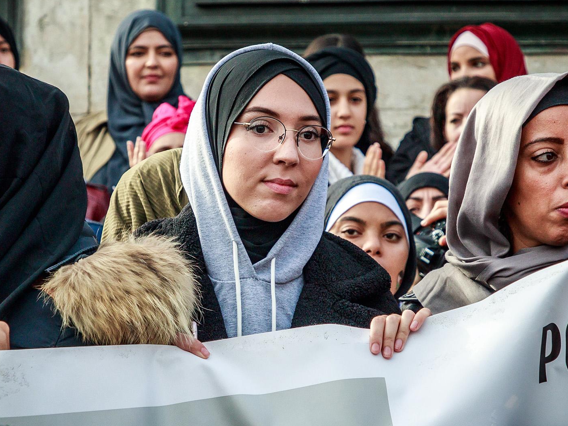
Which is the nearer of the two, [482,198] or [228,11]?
[482,198]

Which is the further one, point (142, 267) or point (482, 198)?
point (482, 198)

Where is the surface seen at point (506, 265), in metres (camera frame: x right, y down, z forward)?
(0.67, 0.16, 3.00)

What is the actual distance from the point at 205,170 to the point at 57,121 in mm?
443

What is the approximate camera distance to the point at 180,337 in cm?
249

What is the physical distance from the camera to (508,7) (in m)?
6.84

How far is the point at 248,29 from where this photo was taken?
22.5 feet

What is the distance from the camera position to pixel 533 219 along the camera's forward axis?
299cm

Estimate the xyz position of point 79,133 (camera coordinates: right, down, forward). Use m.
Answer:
(-1.16, -0.46, 5.64)

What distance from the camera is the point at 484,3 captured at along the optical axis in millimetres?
6820

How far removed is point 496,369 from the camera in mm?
2471

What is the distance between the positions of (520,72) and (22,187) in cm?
385

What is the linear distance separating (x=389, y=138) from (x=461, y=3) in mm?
1041

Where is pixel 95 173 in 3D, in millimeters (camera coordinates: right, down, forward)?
(-1015, -216, 5333)

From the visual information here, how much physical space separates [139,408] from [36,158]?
721 millimetres

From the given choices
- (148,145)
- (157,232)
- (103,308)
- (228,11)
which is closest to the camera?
(103,308)

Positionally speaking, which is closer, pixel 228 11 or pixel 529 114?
pixel 529 114

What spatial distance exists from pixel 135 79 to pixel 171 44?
28 cm

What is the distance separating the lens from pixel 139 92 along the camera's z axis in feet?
17.7

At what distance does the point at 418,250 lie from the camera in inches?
169

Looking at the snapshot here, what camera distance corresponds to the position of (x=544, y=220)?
9.71ft

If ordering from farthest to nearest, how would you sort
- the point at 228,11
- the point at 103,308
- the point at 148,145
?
the point at 228,11
the point at 148,145
the point at 103,308

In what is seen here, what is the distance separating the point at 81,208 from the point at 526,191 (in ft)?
4.30
